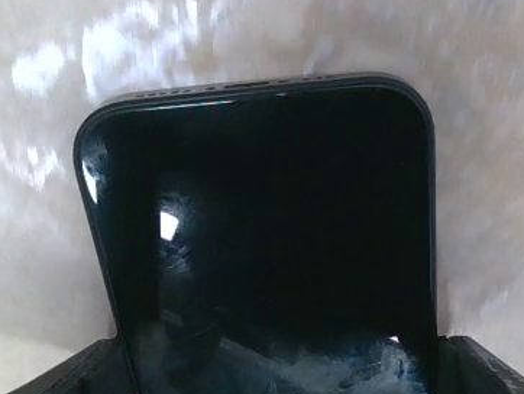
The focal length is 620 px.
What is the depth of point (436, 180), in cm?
13.8
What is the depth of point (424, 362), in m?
0.147
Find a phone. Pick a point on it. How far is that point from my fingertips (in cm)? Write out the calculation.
Where the fingertips would meet: at (287, 350), depth: about 14.8 cm
Phone: at (258, 181), depth: about 12.6 cm
Forward = object depth - fingertip depth = 12.6 - 14.8 = -2.2 cm
Right of the fingertips: about -0.5 cm
Down from the fingertips: about -3.8 cm
Total distance = sqrt(forward^2 + right^2 + down^2) = sqrt((-2.2)^2 + (-0.5)^2 + (-3.8)^2) = 4.4 cm
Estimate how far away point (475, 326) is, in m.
0.157
